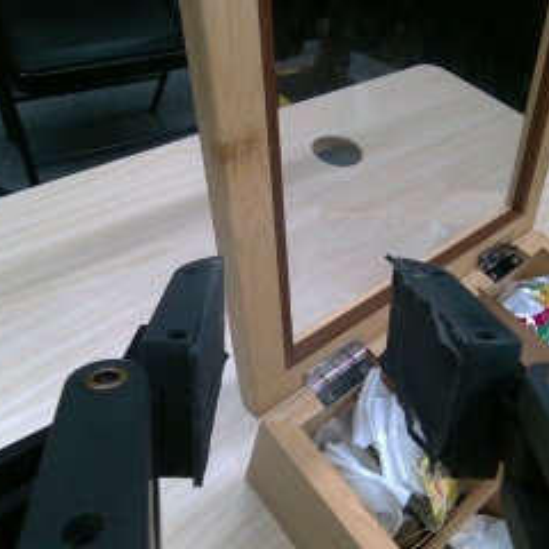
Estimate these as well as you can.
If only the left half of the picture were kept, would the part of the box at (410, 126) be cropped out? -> Yes
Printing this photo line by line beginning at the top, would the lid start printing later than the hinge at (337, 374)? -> No
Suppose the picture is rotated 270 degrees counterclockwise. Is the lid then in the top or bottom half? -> Bottom
